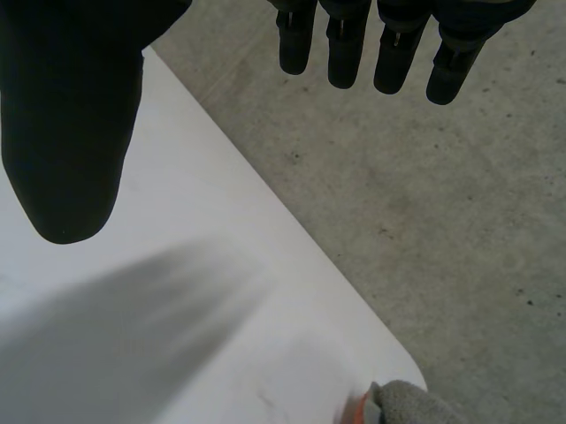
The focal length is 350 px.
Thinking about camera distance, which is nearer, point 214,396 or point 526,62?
point 214,396

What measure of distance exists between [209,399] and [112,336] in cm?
7.6

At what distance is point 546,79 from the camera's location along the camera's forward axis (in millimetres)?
507

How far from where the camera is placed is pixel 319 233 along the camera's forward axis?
2.105 feet

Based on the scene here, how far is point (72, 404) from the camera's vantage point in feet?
0.55

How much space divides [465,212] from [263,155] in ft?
1.19

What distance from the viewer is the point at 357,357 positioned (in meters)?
0.44

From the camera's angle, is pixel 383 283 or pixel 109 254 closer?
pixel 109 254

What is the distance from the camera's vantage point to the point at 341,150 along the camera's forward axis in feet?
2.00

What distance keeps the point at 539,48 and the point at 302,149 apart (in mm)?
385

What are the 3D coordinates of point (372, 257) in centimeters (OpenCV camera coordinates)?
(16.4, 8.6, 61.8)

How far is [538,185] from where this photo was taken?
528 mm

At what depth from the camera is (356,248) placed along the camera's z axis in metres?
0.62

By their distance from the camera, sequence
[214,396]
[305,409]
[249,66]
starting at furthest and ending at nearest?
1. [249,66]
2. [305,409]
3. [214,396]

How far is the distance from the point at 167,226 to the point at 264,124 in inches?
14.80

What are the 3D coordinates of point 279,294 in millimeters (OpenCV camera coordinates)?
(-1, 98, 399)

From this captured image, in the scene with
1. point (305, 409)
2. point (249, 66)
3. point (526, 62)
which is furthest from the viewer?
point (249, 66)

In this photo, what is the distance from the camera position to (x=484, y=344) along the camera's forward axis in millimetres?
580

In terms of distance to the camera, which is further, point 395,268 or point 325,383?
point 395,268

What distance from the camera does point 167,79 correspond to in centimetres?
63.2

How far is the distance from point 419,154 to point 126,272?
19.26 inches

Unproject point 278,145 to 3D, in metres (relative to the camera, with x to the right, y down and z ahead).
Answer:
(-0.003, -0.118, 0.644)

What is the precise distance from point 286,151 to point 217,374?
0.46m
